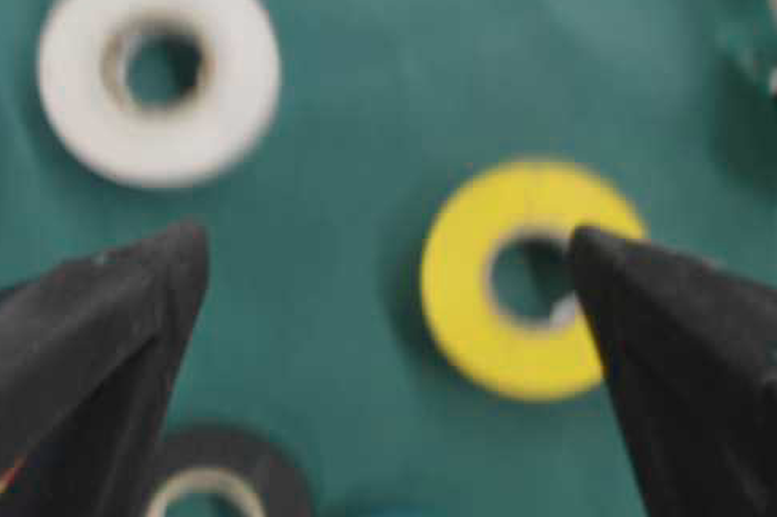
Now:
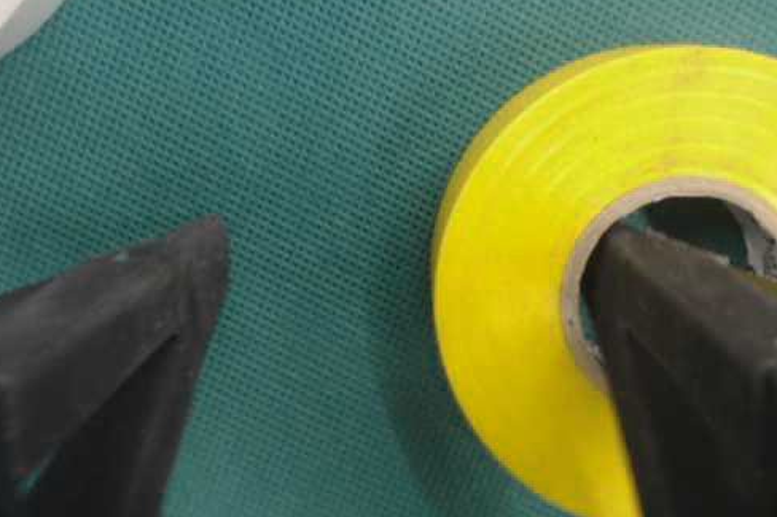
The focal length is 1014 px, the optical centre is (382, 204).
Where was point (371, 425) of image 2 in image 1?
[385, 353]
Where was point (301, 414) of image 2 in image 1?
[351, 346]
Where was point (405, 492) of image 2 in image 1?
[400, 389]
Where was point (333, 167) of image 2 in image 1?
[372, 225]
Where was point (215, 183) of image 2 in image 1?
[316, 230]
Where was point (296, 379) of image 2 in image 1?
[349, 328]
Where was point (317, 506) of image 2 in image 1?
[356, 395]
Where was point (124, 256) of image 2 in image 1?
on the gripper
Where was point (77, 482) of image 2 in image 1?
on the gripper
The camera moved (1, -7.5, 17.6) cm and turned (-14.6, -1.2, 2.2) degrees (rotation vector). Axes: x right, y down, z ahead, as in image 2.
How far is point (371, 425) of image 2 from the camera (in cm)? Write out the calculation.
Match in image 1: (385, 353)
Lens distortion: small
Without the rotation = (385, 353) rotated by (14.6, 1.2, -2.2) degrees = (407, 93)
Parallax in y = 93 - 425 = -332 px
Pixels from centre = 93 - 204 = -111 px
Depth = (focal length * move down - pixels from centre * move ahead) / parallax = (1014 * (-7.5) - (-111) * 17.6) / (-332) = (-7605 - (-1953.6)) / (-332) = -5651.4 / (-332) = 17.0 cm
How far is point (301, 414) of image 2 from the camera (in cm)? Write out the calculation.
Match in image 1: (351, 346)
Lens distortion: small
Without the rotation = (351, 346) rotated by (14.6, 1.2, -2.2) degrees = (373, 87)
Parallax in y = 87 - 414 = -327 px
Pixels from centre = 87 - 204 = -117 px
Depth = (focal length * move down - pixels from centre * move ahead) / parallax = (1014 * (-7.5) - (-117) * 17.6) / (-327) = (-7605 - (-2059.2)) / (-327) = -5545.8 / (-327) = 17.0 cm
